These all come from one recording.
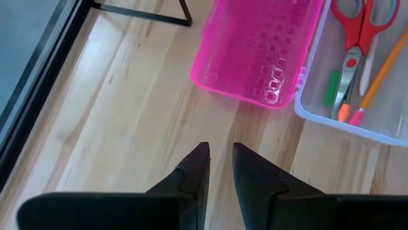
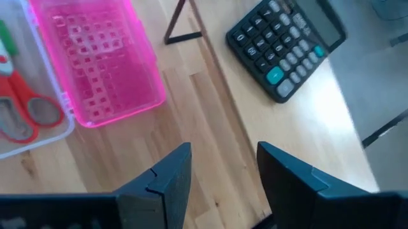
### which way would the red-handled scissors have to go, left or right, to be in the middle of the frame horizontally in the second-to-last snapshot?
left

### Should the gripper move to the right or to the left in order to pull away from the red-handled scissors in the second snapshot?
right

